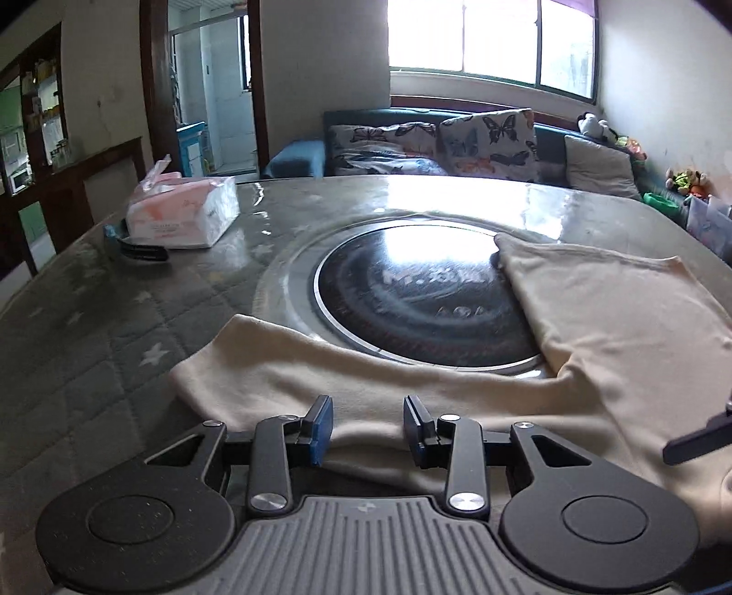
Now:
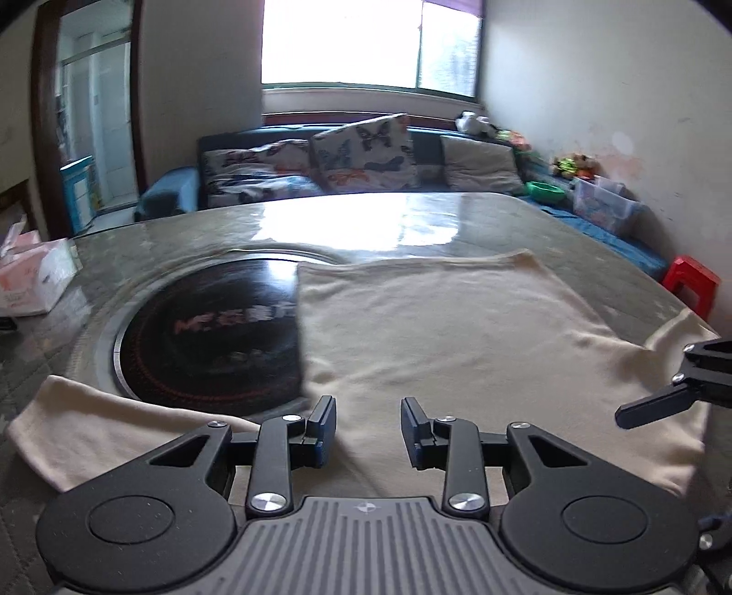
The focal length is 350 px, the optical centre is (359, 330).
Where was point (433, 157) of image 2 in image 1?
[556, 156]
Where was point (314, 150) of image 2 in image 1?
[442, 135]
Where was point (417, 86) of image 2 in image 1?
[538, 82]
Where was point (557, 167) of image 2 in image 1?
[672, 181]
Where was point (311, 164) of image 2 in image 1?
[438, 149]
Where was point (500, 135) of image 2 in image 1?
[619, 141]
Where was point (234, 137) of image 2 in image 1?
[359, 114]
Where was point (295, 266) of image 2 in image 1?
[493, 237]
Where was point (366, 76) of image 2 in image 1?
[488, 67]
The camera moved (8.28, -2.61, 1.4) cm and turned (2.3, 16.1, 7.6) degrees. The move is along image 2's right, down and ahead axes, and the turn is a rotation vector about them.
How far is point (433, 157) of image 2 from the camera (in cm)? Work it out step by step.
In image 1: (556, 156)
Lens distortion: too large to triangulate
Estimated depth ≈ 203.6 cm
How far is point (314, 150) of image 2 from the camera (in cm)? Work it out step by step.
In image 1: (442, 135)
Lens distortion: too large to triangulate
Estimated depth ≈ 175.2 cm
